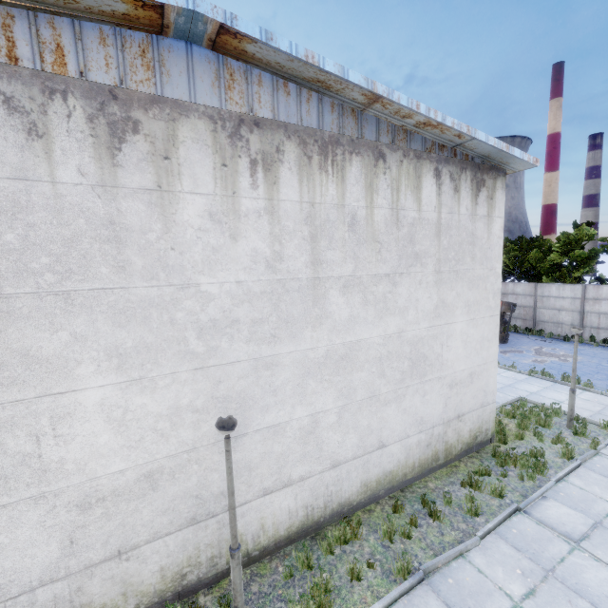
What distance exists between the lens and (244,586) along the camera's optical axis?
17.5ft

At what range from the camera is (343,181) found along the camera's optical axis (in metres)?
5.91

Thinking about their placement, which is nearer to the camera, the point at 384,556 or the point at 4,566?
the point at 4,566

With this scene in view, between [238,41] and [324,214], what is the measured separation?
283 cm

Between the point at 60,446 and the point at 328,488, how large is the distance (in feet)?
16.0

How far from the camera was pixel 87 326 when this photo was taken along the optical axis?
4.17 m

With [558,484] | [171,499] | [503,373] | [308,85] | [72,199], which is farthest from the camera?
[503,373]

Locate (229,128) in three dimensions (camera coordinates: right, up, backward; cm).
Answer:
(-118, 277, -481)

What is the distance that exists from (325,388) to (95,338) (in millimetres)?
4032

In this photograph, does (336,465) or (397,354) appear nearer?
(336,465)

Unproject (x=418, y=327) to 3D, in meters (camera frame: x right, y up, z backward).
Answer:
(2.74, -0.56, -7.27)

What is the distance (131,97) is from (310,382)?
5.34 meters

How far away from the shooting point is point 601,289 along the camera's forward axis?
1934 centimetres

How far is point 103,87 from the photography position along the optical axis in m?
4.01

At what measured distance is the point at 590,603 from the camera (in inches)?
192

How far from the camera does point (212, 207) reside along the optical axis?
4.80 metres

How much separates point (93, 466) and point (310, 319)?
4.01 metres

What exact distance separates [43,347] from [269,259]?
3.38m

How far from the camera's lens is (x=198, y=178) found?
466 centimetres

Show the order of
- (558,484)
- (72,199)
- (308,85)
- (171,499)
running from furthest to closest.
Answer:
(558,484), (308,85), (171,499), (72,199)

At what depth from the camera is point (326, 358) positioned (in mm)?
6094

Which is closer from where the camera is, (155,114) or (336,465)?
(155,114)

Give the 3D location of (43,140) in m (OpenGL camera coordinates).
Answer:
(-3.24, 2.04, -3.78)
